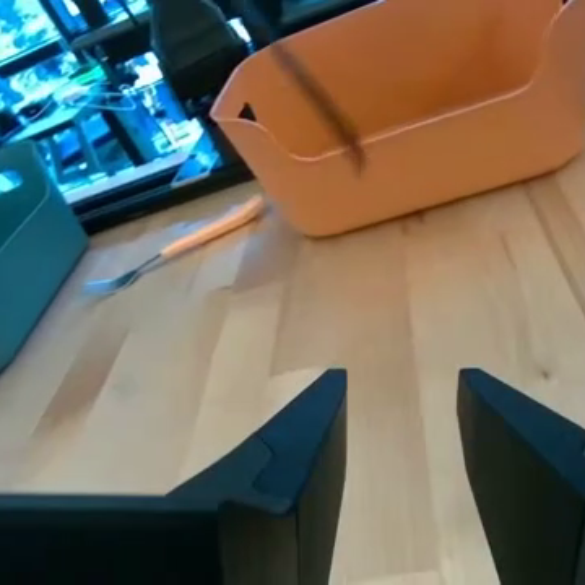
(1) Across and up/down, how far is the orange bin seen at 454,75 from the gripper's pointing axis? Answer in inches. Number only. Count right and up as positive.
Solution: [3.1, 3.3]
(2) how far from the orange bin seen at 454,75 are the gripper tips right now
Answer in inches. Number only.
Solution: 17.0
